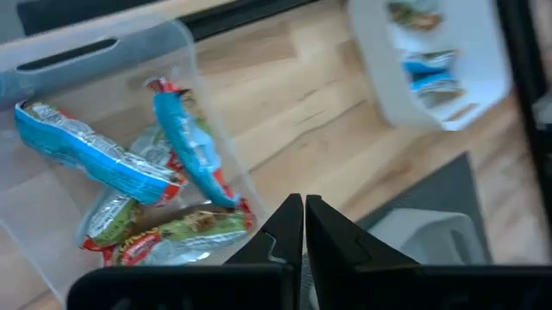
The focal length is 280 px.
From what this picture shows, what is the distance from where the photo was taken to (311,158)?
320 mm

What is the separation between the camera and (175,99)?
20.7cm

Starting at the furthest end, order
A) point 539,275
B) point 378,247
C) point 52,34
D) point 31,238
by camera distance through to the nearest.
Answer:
point 31,238, point 52,34, point 378,247, point 539,275

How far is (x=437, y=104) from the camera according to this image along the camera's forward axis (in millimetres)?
379

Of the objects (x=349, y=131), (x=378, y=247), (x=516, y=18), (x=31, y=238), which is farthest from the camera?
(x=516, y=18)

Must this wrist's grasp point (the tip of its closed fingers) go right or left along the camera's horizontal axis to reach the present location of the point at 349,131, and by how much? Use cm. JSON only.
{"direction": "right", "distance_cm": 7.7}

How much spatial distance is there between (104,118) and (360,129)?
27.3 cm

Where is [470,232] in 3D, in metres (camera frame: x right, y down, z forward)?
(0.223, 0.087, 0.320)

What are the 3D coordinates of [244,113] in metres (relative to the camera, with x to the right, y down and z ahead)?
(-0.035, -0.045, 0.285)

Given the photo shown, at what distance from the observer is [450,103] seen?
37.4 cm

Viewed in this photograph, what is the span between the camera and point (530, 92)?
48.5cm

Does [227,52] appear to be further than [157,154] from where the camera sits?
Yes

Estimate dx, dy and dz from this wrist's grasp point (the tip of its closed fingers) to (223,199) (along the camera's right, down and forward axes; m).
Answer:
(-0.057, 0.016, 0.128)

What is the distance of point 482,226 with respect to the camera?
1.515 feet

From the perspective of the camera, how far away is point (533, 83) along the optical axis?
49.0 cm

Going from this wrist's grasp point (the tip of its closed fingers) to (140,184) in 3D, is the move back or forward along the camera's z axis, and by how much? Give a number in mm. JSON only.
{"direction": "forward", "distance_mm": 91}

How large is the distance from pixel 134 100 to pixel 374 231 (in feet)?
1.02

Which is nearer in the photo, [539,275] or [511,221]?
[539,275]

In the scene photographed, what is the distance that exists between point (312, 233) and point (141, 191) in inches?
6.28

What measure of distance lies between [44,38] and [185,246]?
17.5 cm

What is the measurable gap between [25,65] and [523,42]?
2.178 feet

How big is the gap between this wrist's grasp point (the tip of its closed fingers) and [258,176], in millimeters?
186

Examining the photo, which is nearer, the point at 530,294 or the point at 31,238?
the point at 530,294

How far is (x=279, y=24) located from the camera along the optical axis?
0.979 ft

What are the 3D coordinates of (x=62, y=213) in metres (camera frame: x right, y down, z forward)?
(-0.173, 0.045, 0.222)

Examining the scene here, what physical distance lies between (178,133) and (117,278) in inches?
7.48

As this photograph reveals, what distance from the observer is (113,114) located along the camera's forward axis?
0.23 meters
